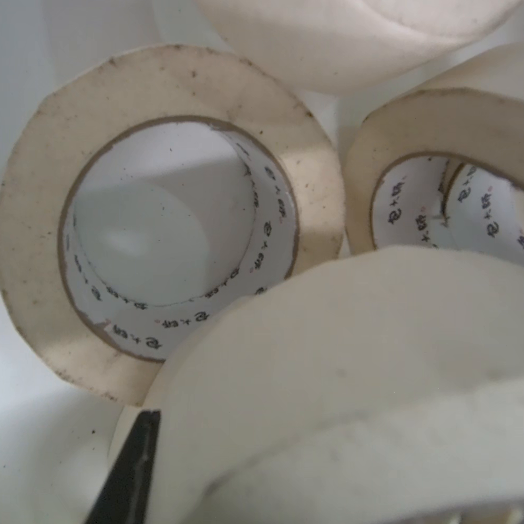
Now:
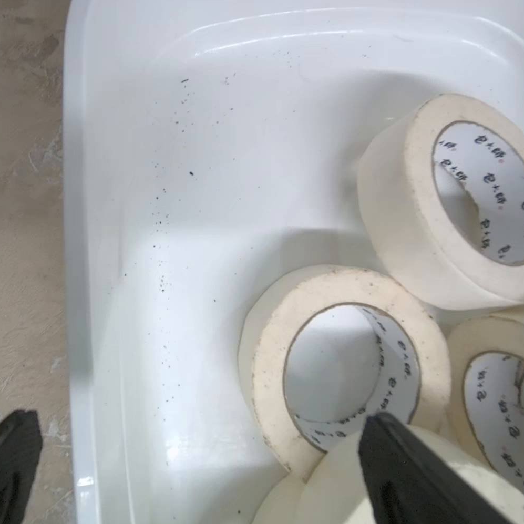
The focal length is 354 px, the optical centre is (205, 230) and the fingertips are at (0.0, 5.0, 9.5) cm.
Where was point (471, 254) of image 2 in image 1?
out of view
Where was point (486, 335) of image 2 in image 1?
[410, 129]
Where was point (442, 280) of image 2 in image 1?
[310, 20]
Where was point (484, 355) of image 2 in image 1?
[404, 162]
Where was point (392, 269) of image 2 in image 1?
[225, 29]
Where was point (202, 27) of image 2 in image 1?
out of view
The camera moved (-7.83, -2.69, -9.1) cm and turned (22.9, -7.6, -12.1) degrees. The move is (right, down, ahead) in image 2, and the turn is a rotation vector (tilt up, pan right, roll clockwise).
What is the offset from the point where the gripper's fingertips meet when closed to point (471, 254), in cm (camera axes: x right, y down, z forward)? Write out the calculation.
In image 1: out of view, so can't triangulate
Depth: about 17.3 cm
Right of the camera = (x - centre x) * depth / focal length = (471 - 205) * 17.3 / 354 = 13.0 cm
Down from the camera = (y - centre y) * depth / focal length = (254 - 230) * 17.3 / 354 = 1.2 cm
Offset = (right, down, depth) - fingertips = (13.0, 1.2, 17.3) - (0.0, 5.0, 9.5) = (13.0, -3.8, 7.8) cm
Would closing now pinch that exact spot? no
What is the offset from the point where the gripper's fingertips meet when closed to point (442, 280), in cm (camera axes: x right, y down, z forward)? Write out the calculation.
In image 1: (310, 20)
Lens distortion: small, but non-square pixels can throw off triangulation
Depth: about 17.5 cm
Right of the camera = (x - centre x) * depth / focal length = (442 - 205) * 17.5 / 354 = 11.7 cm
Down from the camera = (y - centre y) * depth / focal length = (280 - 230) * 17.5 / 354 = 2.5 cm
Offset = (right, down, depth) - fingertips = (11.7, 2.5, 17.5) - (0.0, 5.0, 9.5) = (11.7, -2.5, 8.0) cm
Would closing now pinch that exact spot? no
